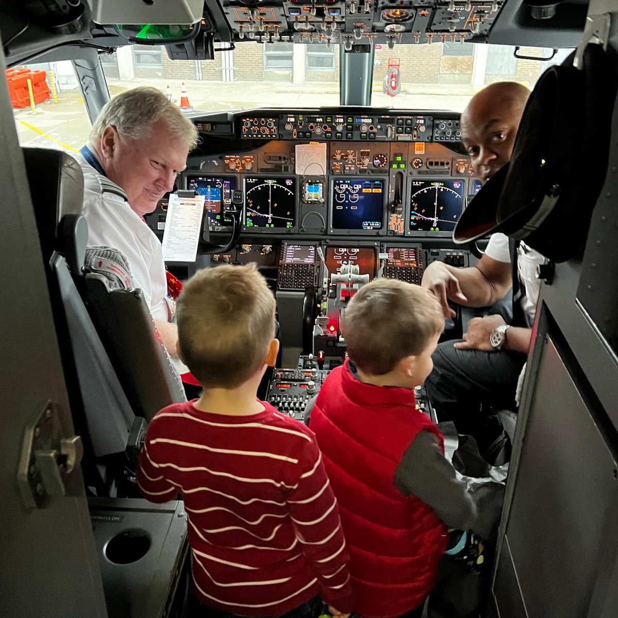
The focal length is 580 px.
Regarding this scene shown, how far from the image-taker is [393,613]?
1300 mm

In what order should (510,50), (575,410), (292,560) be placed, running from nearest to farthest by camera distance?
(575,410) → (292,560) → (510,50)

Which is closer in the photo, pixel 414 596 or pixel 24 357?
pixel 24 357

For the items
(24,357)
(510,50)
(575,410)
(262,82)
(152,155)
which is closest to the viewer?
(24,357)

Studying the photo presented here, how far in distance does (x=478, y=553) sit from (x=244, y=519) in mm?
688

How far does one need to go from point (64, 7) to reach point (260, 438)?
5.96 feet

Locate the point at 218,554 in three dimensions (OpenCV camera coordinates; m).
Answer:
(-0.18, 0.48, 1.13)

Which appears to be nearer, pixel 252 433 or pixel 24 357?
pixel 24 357

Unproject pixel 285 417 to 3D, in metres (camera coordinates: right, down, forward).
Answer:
(-0.04, 0.20, 1.05)

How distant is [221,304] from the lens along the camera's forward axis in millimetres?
1009

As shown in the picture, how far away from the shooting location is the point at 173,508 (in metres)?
1.36

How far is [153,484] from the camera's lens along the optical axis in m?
1.14

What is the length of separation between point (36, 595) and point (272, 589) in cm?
57

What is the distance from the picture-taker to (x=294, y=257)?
3.61 m

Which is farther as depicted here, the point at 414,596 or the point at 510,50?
the point at 510,50

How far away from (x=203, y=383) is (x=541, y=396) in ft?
2.18

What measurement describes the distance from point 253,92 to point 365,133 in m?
1.22

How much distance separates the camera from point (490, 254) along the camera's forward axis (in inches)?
100

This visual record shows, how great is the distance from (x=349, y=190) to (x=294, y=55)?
3.85ft

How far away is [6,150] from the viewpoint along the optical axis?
59 cm

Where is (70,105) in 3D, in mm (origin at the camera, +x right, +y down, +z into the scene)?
(-1625, -1386, 3941)

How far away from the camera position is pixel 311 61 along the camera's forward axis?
151 inches

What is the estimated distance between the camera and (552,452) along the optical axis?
41.9 inches
